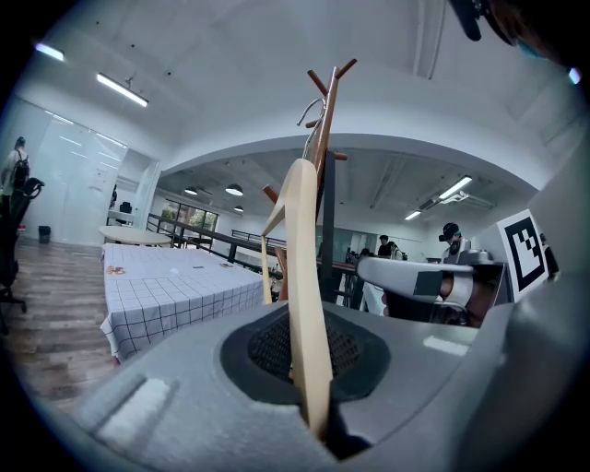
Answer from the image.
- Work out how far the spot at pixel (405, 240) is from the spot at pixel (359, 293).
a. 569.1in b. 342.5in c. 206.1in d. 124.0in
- c. 206.1in
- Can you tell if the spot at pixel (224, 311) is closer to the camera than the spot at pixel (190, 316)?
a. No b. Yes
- a. No
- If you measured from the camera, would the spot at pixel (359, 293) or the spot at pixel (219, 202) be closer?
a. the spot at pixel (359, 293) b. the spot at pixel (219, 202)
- a. the spot at pixel (359, 293)
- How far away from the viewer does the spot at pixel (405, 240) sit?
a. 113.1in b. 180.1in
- b. 180.1in
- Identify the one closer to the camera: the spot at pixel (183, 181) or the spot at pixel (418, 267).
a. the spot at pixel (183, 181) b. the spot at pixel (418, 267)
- b. the spot at pixel (418, 267)
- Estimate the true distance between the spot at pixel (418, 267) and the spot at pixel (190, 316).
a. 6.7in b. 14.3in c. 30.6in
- c. 30.6in
